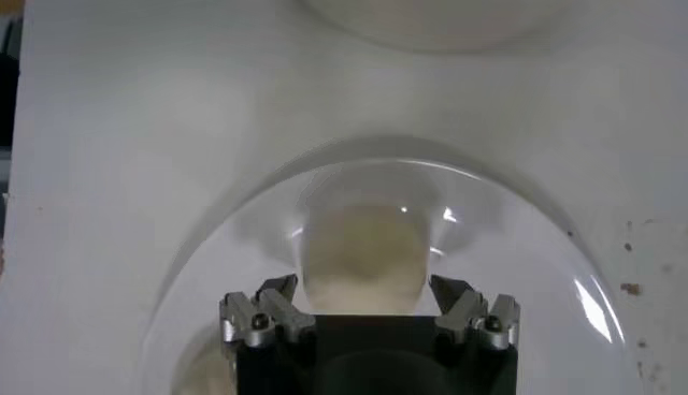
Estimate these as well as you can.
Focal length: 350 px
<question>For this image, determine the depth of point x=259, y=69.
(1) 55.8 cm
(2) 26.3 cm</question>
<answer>(2) 26.3 cm</answer>
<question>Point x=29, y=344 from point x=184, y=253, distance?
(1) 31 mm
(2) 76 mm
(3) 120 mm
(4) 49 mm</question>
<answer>(3) 120 mm</answer>
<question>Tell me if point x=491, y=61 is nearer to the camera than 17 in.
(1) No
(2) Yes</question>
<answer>(2) Yes</answer>
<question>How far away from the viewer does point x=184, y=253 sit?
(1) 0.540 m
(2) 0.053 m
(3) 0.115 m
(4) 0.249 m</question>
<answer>(4) 0.249 m</answer>
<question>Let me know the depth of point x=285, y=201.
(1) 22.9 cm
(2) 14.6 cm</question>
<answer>(1) 22.9 cm</answer>
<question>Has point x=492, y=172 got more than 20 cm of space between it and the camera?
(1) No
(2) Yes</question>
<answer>(2) Yes</answer>
